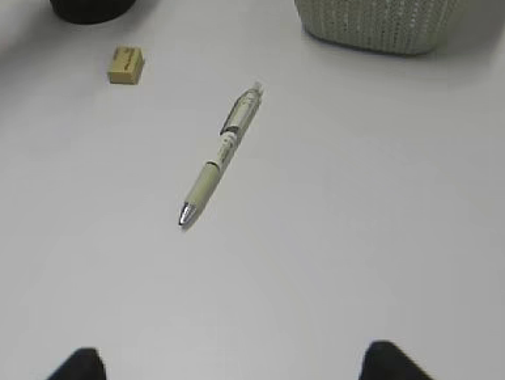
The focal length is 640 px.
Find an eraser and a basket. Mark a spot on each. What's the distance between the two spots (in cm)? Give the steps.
Eraser: pixel (126, 68), depth ≈ 50.2 cm
Basket: pixel (402, 12), depth ≈ 46.3 cm
Difference across the image ≈ 20.7 cm
Depth difference = 50.2 − 46.3 = 3.9 cm
Straight-line distance = √(difference across the image² + depth difference²) = √(20.7² + 3.9²) = 21.1 cm
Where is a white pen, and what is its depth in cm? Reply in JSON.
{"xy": [245, 108], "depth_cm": 47.8}
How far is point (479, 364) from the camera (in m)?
0.351
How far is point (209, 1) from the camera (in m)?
0.563
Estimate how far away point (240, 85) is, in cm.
49.7
